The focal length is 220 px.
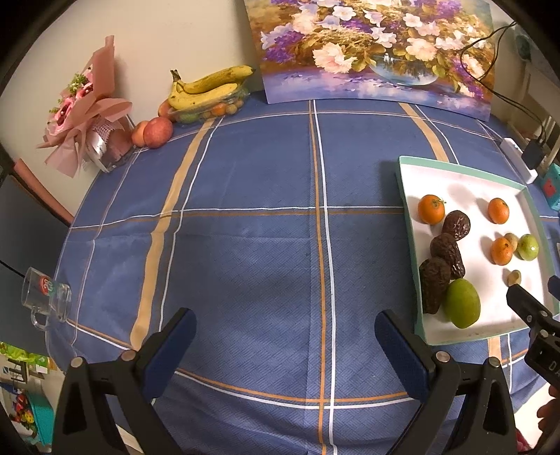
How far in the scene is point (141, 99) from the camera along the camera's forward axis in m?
0.401

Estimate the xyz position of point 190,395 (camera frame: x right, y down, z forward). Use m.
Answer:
(-0.100, 0.161, 0.174)

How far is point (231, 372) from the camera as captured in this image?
0.185 metres

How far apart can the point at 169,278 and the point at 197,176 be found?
0.559 ft

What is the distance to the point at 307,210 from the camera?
0.255 meters

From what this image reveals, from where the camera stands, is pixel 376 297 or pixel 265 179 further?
pixel 265 179

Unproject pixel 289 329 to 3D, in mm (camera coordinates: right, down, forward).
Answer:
(6, 81, 198)

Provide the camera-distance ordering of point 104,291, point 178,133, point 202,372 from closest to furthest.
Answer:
point 202,372, point 104,291, point 178,133

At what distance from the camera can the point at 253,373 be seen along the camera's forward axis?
18.2 centimetres

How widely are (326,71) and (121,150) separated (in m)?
0.527

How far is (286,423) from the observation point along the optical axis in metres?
0.152

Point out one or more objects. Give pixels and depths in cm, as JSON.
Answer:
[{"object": "blue checked cloth", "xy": [245, 244], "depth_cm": 24.8}]

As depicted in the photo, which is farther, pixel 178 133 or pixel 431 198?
pixel 178 133

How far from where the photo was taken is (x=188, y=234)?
0.269 meters

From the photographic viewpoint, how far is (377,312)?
191 millimetres

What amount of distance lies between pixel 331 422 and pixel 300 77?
0.546m

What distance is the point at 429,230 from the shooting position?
214mm

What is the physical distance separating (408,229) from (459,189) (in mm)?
139
